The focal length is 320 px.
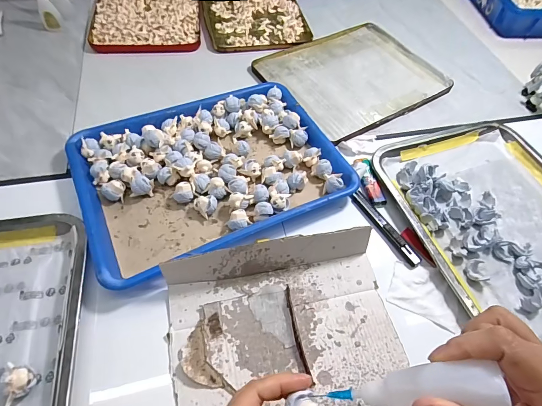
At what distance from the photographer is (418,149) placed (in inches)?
18.89

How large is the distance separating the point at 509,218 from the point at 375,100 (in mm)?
271

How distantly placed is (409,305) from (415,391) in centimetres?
18.9

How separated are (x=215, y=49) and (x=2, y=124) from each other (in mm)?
352

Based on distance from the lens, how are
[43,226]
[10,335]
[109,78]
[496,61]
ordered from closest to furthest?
[10,335], [43,226], [109,78], [496,61]

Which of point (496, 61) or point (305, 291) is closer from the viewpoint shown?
point (305, 291)

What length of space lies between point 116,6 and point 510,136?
74.1 cm

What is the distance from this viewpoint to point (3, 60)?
1.797ft

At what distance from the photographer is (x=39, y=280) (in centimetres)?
34.8

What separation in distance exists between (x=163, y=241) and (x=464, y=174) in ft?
1.404

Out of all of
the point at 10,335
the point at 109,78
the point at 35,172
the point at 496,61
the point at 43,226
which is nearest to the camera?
the point at 10,335

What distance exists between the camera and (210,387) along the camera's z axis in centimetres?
30.1

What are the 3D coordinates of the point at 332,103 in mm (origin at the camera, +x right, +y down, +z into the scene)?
(103, -167, 542)

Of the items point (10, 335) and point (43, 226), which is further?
point (43, 226)

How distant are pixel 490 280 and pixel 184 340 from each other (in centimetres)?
36.0

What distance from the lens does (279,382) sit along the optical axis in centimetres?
22.8

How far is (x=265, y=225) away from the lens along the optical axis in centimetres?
37.8

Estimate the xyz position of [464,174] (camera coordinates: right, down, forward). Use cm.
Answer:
(28.3, -4.1, 46.6)

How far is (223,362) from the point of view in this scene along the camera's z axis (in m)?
0.313

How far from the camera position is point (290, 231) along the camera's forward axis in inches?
16.18

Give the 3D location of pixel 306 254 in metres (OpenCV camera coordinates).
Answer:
(0.041, 0.059, 0.364)

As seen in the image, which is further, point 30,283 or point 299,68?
point 299,68

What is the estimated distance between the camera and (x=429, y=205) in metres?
0.424
